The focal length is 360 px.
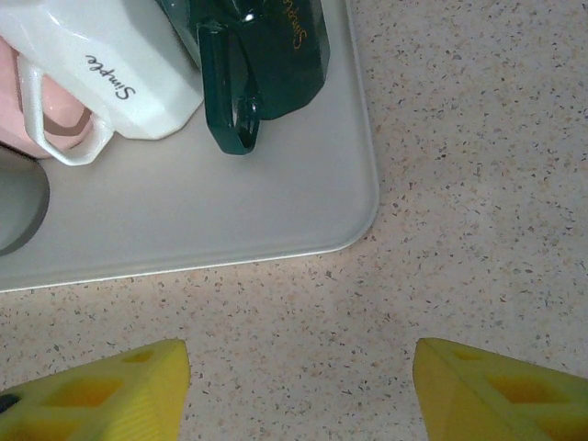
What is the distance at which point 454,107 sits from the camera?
0.23 meters

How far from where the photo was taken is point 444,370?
2.99 inches

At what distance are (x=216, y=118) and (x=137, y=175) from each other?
0.328ft

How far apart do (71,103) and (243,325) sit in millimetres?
179

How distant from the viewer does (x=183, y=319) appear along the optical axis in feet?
0.75

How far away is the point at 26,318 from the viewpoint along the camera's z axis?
0.25 metres

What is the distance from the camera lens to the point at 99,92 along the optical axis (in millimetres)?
199

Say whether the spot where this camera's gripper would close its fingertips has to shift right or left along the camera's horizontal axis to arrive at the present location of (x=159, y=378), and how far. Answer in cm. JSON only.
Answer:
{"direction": "left", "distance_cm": 3.0}

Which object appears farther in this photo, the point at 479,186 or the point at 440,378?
the point at 479,186

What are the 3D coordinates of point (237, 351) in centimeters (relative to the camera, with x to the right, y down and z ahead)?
(-3.5, 7.8, 22.0)

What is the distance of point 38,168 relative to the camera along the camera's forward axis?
25.9cm

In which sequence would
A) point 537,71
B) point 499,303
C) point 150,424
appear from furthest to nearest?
1. point 537,71
2. point 499,303
3. point 150,424

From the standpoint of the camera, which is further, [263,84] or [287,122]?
[287,122]

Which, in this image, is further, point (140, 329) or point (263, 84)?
point (140, 329)

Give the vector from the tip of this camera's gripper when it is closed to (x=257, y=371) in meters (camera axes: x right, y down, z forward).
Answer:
(-0.024, 0.054, 0.122)

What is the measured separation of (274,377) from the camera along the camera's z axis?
0.21 meters

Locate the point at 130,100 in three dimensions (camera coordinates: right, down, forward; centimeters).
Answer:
(-9.7, -7.3, 21.0)

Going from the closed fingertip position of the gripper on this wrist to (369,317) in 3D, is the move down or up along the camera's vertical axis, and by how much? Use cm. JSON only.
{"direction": "down", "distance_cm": 2.0}

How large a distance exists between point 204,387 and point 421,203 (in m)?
0.17

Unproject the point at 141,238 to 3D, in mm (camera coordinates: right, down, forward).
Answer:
(-104, 10, 242)

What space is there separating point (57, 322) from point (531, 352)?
0.29 meters

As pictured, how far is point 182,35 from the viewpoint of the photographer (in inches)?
7.40

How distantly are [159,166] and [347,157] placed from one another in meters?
0.13

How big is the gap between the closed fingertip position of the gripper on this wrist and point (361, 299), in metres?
0.13

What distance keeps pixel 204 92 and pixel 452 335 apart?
0.615 ft

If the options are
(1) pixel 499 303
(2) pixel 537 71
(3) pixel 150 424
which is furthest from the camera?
(2) pixel 537 71

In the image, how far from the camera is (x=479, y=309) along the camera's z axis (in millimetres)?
202
